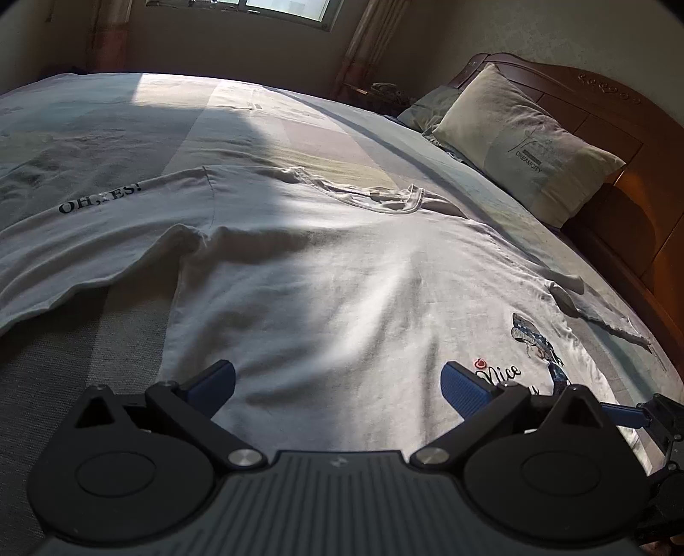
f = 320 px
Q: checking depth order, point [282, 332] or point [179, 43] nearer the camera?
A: Of point [282, 332] and point [179, 43], the lower depth value goes to point [282, 332].
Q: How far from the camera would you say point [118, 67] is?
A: Relative to the camera, point [118, 67] sits at a depth of 1.40 m.
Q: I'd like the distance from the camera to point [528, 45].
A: From the lens, point [528, 45] is about 1.07 m away.
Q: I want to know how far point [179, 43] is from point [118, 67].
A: The estimated distance from point [118, 67] to point [179, 43] is 0.48 m.
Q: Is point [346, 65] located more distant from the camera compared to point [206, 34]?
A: Yes
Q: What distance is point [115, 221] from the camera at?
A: From the viewpoint of this photo, point [115, 221] is 0.22 m away.
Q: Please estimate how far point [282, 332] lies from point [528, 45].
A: Point [282, 332] and point [528, 45] are 1.87 m apart.
